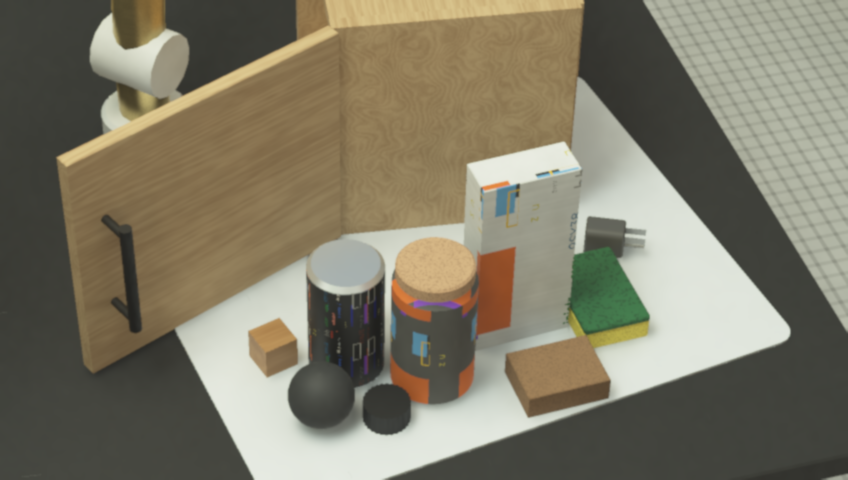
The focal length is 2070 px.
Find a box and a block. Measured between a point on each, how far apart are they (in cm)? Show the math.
Box: at (522, 241), depth ~ 173.8 cm
Block: at (273, 347), depth ~ 176.4 cm
Offset across the image ~ 23.0 cm
Depth offset = 176.4 - 173.8 = 2.6 cm
Straight-line distance = sqrt(offset across the image**2 + depth offset**2) = sqrt(23.0**2 + 2.6**2) = 23.1 cm
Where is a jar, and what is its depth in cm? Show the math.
Position in the image: (434, 320)
Edge pixels: (433, 403), (435, 237)
Span in the image = sqrt((435 - 433)**2 + (403 - 237)**2) = 166 px
True span ~ 14.6 cm
Distance from the camera = focal length * true span / span in the image = 2070 * 14.6 / 166 = 182.1 cm
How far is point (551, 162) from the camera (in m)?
1.712
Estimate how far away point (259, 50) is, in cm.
212.3
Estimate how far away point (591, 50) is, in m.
2.134
